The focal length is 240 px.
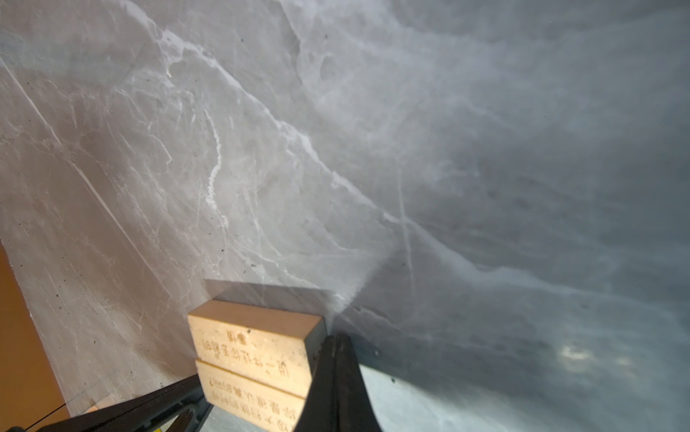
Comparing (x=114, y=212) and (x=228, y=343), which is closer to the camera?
(x=228, y=343)

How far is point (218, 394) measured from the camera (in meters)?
0.125

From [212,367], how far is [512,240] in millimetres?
139

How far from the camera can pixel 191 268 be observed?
0.139 meters

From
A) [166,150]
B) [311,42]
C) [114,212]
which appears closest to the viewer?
[311,42]

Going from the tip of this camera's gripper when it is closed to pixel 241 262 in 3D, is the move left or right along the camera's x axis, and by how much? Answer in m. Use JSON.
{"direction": "left", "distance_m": 0.045}

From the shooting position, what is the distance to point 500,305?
6.8cm

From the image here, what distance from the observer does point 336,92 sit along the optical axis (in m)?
0.077

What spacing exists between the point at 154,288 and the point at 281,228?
5.11 inches

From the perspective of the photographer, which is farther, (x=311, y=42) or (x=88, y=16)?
(x=88, y=16)

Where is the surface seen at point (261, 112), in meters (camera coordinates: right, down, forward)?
(-0.029, -0.034, 0.092)

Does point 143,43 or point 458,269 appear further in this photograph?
point 143,43

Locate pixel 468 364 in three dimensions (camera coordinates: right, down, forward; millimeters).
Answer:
(41, 45, 75)

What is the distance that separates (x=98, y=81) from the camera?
0.143m

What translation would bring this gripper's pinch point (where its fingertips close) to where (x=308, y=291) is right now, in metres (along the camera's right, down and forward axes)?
(-0.011, -0.019, 0.006)

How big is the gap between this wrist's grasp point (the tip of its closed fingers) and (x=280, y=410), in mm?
37

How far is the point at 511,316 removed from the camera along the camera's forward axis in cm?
6.7

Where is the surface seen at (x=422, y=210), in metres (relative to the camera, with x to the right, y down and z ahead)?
(0.025, 0.000, 0.072)

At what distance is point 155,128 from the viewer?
0.126m

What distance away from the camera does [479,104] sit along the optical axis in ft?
0.197

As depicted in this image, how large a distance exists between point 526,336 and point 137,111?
0.626 ft

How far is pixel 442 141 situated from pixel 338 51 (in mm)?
40

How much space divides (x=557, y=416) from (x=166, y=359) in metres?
0.229

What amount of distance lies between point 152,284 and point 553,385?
0.212 meters

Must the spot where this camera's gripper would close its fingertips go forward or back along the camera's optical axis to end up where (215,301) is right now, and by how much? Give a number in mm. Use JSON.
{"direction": "forward", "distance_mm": 37}

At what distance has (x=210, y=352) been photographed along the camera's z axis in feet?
0.391

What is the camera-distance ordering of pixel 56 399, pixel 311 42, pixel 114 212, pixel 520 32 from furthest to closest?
pixel 56 399 > pixel 114 212 > pixel 311 42 > pixel 520 32
